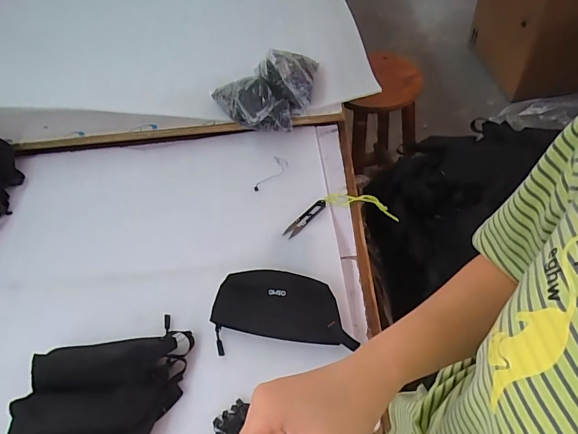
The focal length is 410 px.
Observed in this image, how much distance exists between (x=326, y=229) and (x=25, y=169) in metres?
0.649

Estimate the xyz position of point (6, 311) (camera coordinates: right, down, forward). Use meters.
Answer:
(-0.463, 0.154, 0.678)

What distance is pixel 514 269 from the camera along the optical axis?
0.337 m

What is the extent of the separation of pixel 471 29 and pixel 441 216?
2.036 metres

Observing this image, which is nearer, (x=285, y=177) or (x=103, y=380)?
(x=103, y=380)

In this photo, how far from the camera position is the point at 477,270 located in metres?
0.363

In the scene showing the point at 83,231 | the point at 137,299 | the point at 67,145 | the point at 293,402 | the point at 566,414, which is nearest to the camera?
the point at 566,414

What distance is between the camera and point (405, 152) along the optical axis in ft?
3.525

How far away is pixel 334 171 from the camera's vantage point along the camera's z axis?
0.808 meters

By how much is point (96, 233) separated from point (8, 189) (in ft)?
0.806

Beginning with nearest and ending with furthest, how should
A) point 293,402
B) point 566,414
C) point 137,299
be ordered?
point 566,414 < point 293,402 < point 137,299

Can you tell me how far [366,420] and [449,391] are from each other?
151 mm

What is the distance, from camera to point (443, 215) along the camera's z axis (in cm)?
78.7

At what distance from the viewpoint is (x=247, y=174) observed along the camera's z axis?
79.5 centimetres

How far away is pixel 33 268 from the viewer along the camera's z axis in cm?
72.5

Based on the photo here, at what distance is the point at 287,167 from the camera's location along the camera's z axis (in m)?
0.798

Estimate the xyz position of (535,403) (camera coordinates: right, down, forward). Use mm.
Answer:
(127, 96, 205)

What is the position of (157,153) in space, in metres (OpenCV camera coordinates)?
(-0.272, -0.132, 0.846)

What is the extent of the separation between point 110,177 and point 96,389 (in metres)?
0.422

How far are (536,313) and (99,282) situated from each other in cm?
67.5

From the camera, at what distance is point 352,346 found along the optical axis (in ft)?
1.810

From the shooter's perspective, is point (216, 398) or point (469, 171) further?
point (469, 171)

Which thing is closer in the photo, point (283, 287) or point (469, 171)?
point (283, 287)
